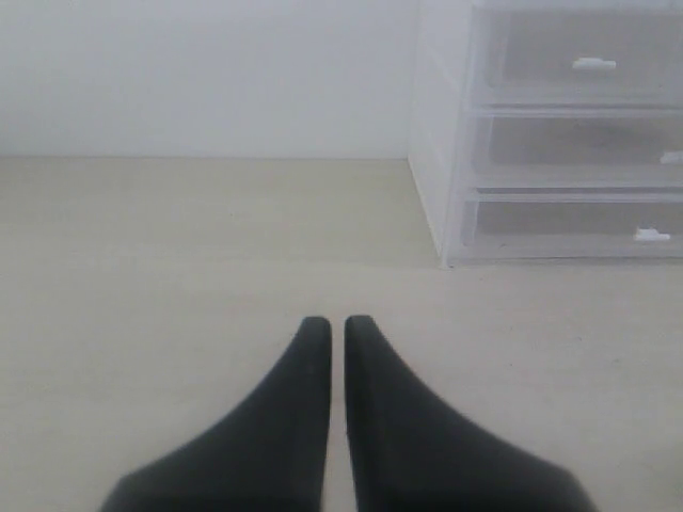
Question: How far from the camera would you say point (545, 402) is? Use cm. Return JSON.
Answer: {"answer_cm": 34.6}

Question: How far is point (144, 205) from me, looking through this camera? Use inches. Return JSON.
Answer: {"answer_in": 22.6}

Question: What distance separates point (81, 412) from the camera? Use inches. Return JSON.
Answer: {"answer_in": 13.3}

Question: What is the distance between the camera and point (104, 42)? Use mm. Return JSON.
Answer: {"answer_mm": 606}

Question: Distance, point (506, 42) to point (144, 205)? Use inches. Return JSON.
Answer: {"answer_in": 15.7}

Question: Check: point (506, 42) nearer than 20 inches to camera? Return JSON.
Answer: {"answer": true}

